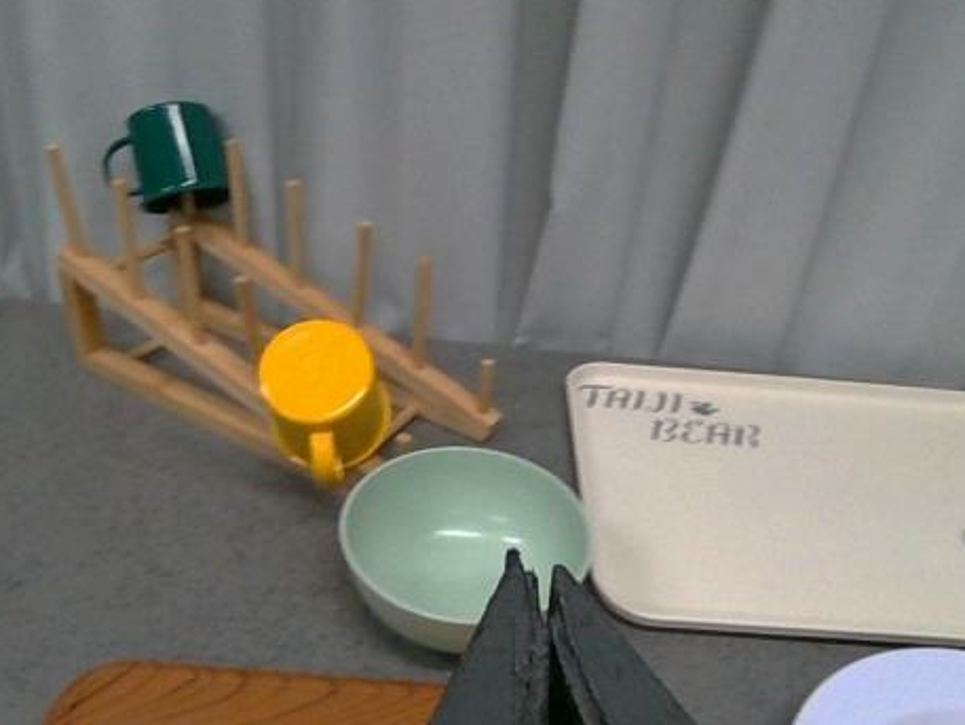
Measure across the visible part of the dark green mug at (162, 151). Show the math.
True span ≈ 7.6 cm
Endpoints: (157, 105), (169, 208)
Span in pixels = sqrt((169 - 157)^2 + (208 - 105)^2) = 104 px
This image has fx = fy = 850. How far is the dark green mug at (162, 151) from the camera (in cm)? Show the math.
Distance = focal length * true span / span in pixels = 850 * 7.6 / 104 = 62.1 cm
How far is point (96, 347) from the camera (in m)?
0.660
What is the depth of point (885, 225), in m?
0.647
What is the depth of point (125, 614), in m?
0.463
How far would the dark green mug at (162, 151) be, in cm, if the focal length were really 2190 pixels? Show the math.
Distance = focal length * true span / span in pixels = 2190 * 7.6 / 104 = 160.0 cm
